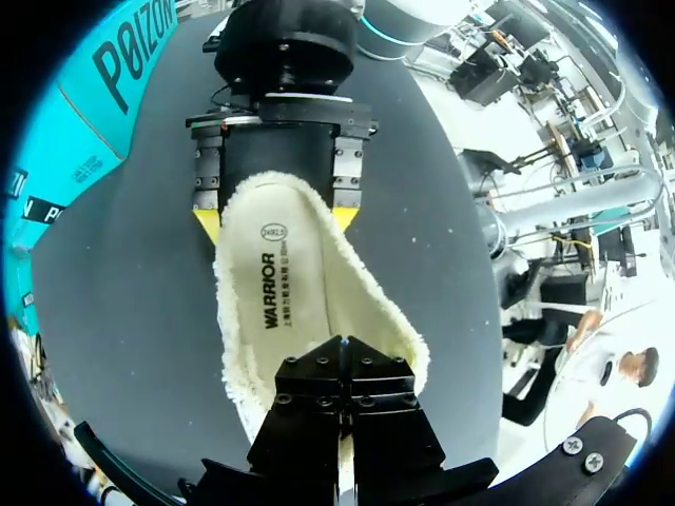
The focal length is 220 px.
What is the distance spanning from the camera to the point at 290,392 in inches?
2.67

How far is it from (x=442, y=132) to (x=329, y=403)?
1.051 feet

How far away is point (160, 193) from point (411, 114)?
0.30 metres

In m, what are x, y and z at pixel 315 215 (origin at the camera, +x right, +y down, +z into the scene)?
(-0.018, -0.029, 0.147)

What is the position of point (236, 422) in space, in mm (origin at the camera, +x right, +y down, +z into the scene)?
(-94, 146, 143)

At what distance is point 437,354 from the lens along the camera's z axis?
208 millimetres

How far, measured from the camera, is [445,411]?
0.21 metres

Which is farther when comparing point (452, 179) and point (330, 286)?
point (452, 179)

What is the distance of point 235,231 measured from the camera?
0.417 ft

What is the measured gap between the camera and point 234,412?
145mm

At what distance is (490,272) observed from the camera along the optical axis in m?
0.24

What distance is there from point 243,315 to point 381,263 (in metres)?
0.12

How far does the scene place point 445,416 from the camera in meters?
0.21

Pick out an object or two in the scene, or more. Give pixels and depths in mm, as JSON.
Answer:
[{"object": "insole", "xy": [294, 274], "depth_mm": 149}]

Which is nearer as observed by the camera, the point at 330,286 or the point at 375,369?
the point at 375,369

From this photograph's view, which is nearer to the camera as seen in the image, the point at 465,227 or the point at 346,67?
the point at 346,67

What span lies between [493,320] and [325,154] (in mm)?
286

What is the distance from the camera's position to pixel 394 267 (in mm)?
201
